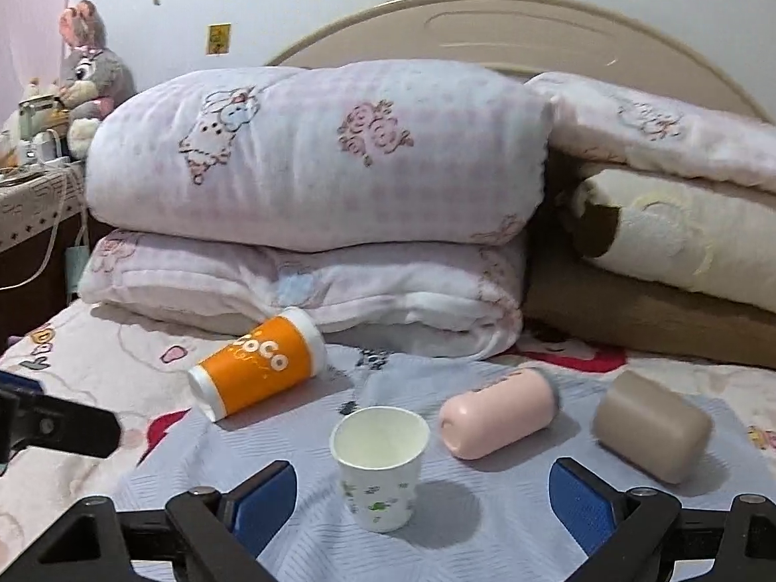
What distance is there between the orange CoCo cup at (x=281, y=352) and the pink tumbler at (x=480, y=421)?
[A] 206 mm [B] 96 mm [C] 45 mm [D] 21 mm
[A] 206 mm
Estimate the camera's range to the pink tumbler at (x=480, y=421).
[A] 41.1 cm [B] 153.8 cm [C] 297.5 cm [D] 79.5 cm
[A] 41.1 cm
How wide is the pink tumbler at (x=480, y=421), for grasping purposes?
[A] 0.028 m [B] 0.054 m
[B] 0.054 m
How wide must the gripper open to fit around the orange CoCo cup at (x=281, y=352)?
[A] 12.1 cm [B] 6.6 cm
[B] 6.6 cm
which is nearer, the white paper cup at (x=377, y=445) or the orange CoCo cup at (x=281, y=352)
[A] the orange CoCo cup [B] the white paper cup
[B] the white paper cup
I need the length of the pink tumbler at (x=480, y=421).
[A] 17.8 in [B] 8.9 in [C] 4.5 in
[C] 4.5 in
